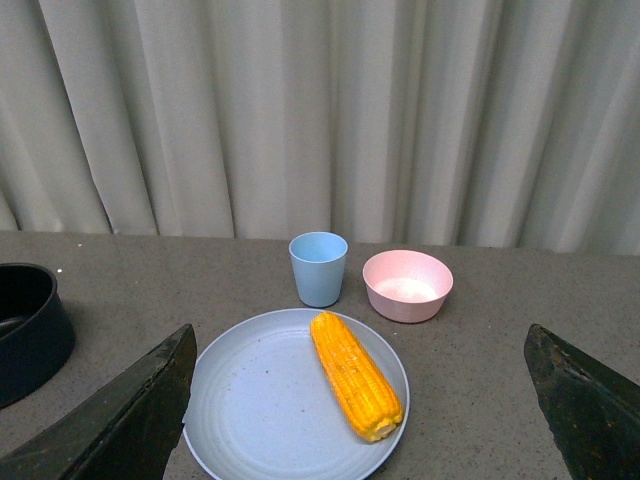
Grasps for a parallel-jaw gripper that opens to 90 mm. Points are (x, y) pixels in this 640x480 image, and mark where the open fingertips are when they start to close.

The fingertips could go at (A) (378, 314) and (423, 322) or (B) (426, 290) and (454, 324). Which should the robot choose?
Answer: B

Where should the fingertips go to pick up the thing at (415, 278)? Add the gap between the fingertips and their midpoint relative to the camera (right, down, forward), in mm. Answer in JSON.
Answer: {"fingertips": [[424, 300], [467, 302]], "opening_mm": 56, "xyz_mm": [166, 75, 529]}

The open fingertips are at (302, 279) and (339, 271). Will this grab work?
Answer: No

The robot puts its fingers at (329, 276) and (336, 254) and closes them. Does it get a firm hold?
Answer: No

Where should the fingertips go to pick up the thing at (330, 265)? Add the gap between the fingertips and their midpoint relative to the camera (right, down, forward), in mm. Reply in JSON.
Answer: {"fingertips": [[284, 275], [352, 276]], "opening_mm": 88, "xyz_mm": [-3, 41, 517]}

